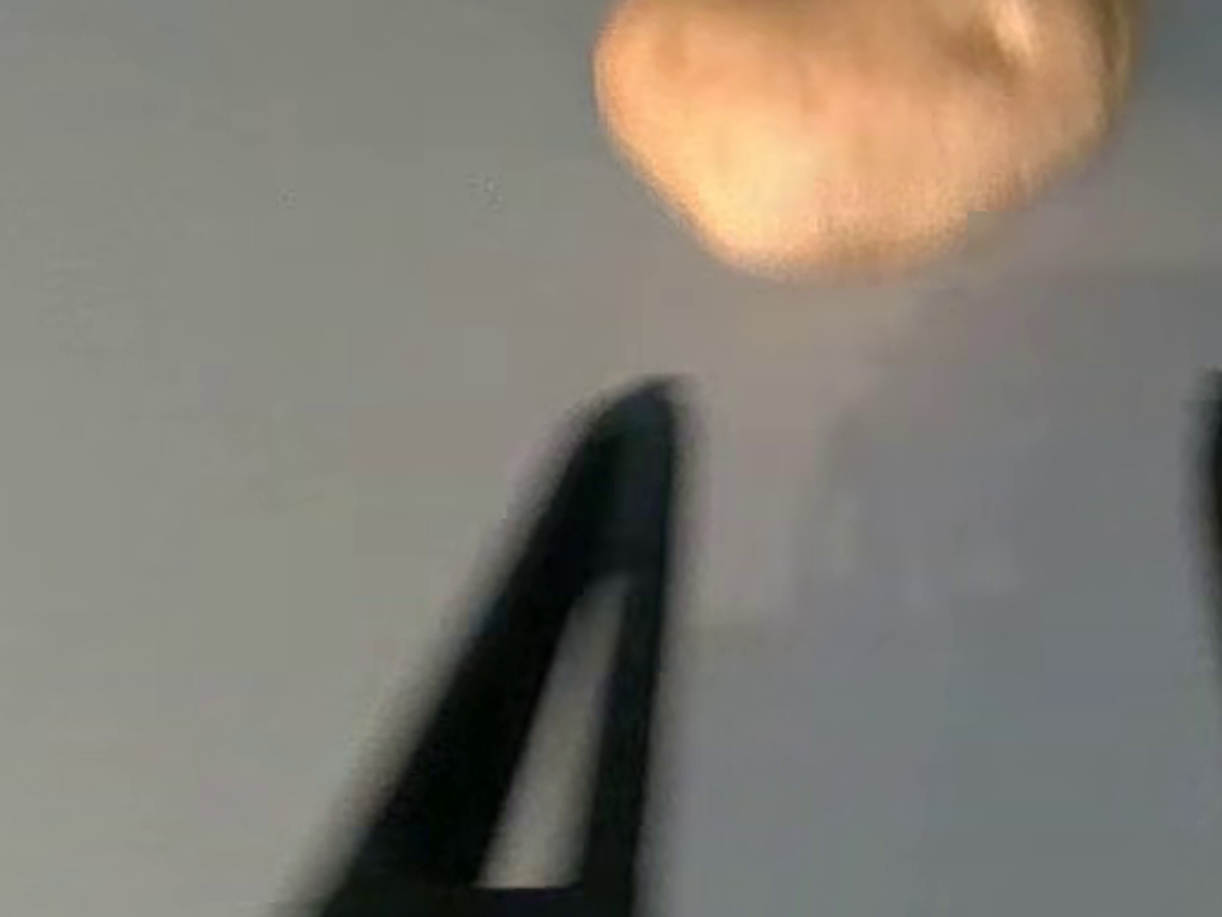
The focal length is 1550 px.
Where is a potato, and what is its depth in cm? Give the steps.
Location: (870, 61)
Edge pixels: (600, 115), (1136, 25)
Apparent size = √((1136 − 600)² + (115 − 25)²) = 544 px
Real size ≈ 8.9 cm
Depth = focal length × real size / apparent size = 1550 × 8.9 / 544 = 25.4 cm
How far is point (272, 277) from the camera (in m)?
0.27
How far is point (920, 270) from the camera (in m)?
0.26
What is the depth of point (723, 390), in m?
0.26
